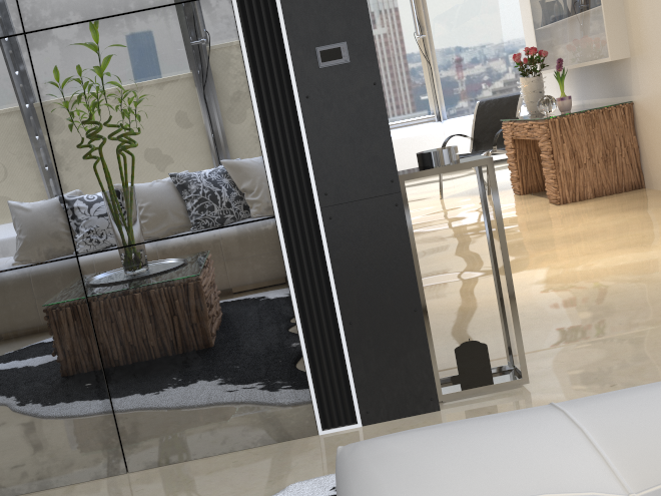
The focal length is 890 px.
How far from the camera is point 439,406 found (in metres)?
3.25

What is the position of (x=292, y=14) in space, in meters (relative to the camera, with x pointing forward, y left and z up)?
(3.03, 0.13, 0.80)

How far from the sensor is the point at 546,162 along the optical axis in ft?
25.4

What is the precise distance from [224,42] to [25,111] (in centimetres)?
72

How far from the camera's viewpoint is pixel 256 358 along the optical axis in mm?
3180

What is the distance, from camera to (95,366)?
3.14 m

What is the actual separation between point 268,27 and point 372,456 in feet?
5.89

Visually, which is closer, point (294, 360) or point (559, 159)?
point (294, 360)

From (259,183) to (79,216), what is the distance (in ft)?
2.09

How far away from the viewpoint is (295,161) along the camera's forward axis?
311 centimetres

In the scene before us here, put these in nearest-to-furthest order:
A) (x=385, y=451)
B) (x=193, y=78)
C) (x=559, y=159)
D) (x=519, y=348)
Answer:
(x=385, y=451)
(x=193, y=78)
(x=519, y=348)
(x=559, y=159)

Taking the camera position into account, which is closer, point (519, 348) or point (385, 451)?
point (385, 451)

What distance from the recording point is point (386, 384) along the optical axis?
10.6 feet

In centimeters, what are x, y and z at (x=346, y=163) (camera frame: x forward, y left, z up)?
(311, -5, 29)

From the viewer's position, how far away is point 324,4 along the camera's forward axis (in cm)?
303

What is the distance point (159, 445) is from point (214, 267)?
0.68 metres

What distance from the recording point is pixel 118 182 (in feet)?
10.0

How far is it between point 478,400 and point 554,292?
158 cm

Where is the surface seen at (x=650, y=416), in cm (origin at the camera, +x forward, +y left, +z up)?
(162, -58, -30)

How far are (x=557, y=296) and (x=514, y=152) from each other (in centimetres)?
434

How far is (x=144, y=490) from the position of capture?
301cm

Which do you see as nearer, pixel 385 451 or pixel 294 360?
pixel 385 451

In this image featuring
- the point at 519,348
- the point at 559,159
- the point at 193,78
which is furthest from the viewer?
the point at 559,159
